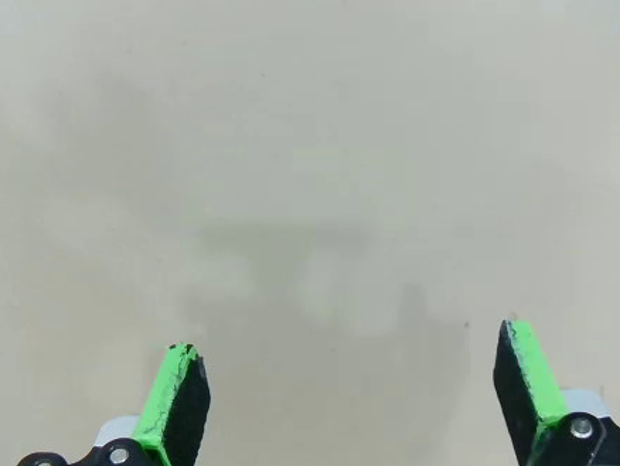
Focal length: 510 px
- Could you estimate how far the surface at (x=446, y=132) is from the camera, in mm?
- 268 mm
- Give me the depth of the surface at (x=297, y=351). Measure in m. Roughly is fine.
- 0.25 m
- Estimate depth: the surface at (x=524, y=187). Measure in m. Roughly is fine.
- 0.27 m
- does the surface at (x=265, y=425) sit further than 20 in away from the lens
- no
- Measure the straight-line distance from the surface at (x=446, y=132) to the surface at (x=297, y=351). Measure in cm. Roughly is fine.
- 14 cm
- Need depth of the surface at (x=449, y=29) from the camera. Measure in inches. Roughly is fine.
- 11 in
